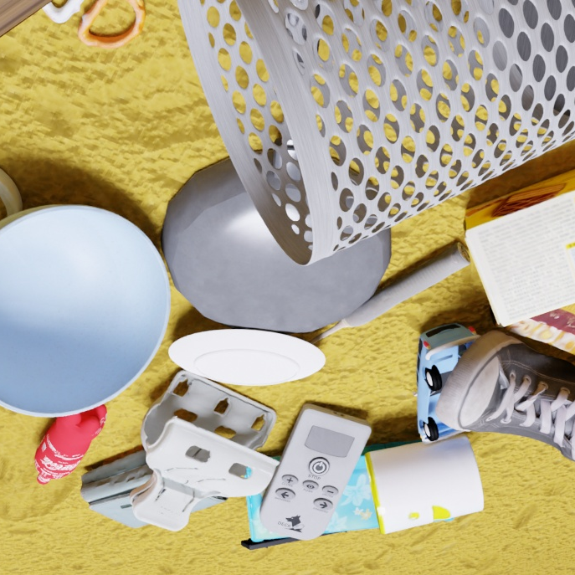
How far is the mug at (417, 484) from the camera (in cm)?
78.2
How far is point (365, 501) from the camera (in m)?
0.83
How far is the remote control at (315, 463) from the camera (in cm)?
79.4
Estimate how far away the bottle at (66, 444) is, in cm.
74.2
